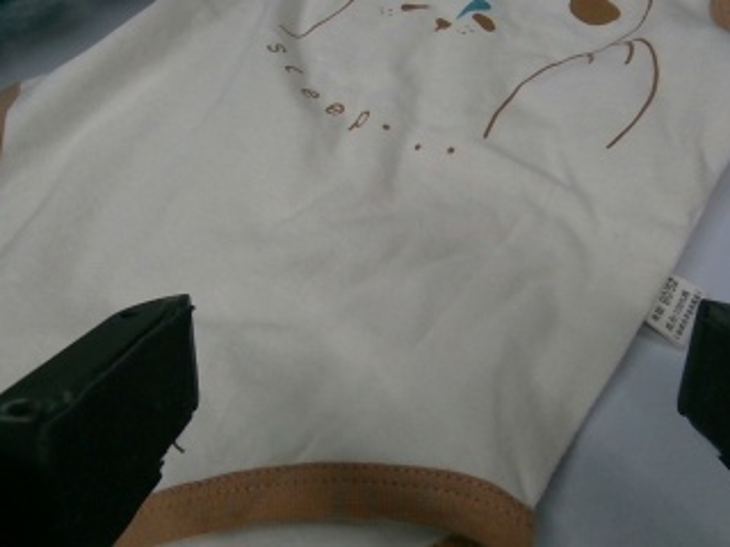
- In this picture, how far from the camera is the spot at pixel (544, 372)? Roughly is fine.
- It's about 5 inches away.
- In this picture, how far from the camera is the spot at pixel (131, 176)? Roughly is fine.
- It's about 8 inches away.
- In this picture, how far from the camera is the spot at pixel (619, 83)? Roughly is fine.
- It's about 7 inches away.
- In this picture, how far from the camera is the spot at pixel (690, 149)? Roughly is fine.
- It's about 6 inches away.
